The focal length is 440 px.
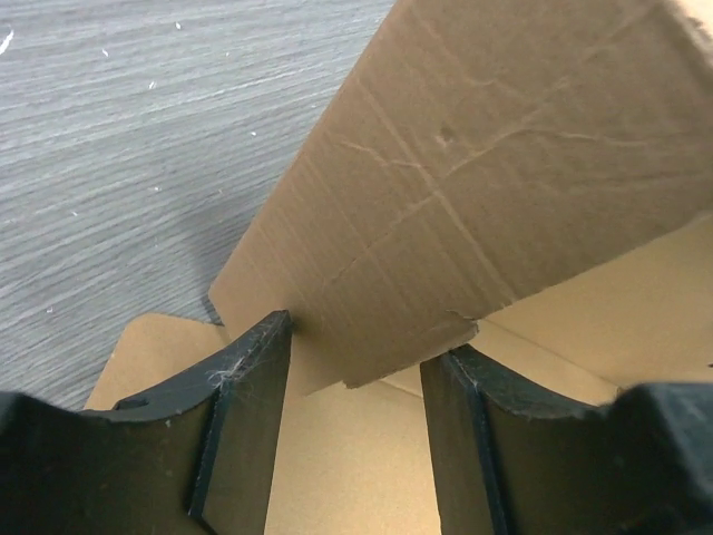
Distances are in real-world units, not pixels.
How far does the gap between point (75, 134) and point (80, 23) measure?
0.060 metres

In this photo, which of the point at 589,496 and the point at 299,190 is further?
the point at 299,190

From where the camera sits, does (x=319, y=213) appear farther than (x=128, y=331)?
No

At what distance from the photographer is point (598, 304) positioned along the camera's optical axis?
0.753 feet

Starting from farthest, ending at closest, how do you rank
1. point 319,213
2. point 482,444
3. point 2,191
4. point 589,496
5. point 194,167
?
point 194,167, point 2,191, point 319,213, point 482,444, point 589,496

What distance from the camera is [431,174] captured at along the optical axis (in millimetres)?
89

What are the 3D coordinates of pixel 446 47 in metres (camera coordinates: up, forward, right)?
(0.040, 0.078, 0.016)

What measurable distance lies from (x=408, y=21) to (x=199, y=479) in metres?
0.088

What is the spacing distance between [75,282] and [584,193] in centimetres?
18.8

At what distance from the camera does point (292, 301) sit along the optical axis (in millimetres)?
144

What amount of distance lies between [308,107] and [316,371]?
0.555 feet

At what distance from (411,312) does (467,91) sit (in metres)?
0.052

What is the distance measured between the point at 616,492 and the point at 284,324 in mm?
108

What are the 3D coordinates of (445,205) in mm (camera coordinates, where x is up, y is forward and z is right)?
(13, 89, 18)

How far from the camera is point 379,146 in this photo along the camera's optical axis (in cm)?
9.7

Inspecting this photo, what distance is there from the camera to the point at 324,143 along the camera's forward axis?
0.111 meters

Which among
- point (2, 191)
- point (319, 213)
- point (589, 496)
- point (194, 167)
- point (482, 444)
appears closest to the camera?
point (589, 496)

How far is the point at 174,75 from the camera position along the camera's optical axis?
224 mm

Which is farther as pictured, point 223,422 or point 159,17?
point 159,17

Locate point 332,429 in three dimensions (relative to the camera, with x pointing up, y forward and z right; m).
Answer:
(-0.077, 0.210, -0.012)

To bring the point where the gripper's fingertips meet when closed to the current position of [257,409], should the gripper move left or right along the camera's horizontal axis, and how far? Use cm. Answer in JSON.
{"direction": "left", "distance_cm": 2.1}

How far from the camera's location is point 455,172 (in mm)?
85

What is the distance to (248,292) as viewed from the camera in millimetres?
164

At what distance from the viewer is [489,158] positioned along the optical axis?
8.0cm

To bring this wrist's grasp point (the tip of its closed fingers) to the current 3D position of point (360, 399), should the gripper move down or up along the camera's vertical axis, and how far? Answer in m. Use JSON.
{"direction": "down", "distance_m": 0.049}

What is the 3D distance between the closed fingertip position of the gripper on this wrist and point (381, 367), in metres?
0.030

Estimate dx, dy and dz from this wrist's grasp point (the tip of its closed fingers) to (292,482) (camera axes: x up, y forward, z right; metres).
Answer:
(-0.079, 0.046, -0.027)
